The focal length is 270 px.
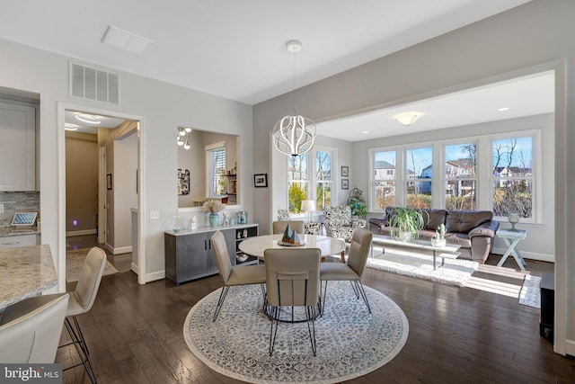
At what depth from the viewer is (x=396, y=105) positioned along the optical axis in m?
3.28

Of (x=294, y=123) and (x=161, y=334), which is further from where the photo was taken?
(x=294, y=123)

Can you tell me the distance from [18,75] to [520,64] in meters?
5.07

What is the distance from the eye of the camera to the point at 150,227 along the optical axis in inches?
159

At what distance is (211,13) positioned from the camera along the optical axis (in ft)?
8.36

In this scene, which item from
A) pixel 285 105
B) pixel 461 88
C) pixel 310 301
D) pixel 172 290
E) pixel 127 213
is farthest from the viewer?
pixel 127 213

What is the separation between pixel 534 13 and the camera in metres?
2.35

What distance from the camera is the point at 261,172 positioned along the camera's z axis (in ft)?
16.8

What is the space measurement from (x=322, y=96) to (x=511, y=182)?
4505 millimetres

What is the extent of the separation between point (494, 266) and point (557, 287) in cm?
284

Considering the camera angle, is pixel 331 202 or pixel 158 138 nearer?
pixel 158 138

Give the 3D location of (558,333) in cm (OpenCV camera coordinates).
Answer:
(223, 116, 225)

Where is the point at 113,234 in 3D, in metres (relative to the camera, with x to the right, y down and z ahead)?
(-3.63, 0.88, 5.71)

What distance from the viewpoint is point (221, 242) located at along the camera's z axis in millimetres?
2875

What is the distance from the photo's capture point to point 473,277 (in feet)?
13.6

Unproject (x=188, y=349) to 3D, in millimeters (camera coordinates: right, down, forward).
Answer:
(-848, 1343, 2334)

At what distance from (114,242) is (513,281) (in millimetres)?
7099

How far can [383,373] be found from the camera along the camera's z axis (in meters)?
2.02

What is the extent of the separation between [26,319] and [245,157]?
4.40 m

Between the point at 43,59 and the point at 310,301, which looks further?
the point at 43,59

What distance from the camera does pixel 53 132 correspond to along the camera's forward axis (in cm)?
322

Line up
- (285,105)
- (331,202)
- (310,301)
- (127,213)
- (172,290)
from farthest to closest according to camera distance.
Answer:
(331,202) → (127,213) → (285,105) → (172,290) → (310,301)

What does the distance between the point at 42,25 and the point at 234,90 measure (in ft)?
7.86
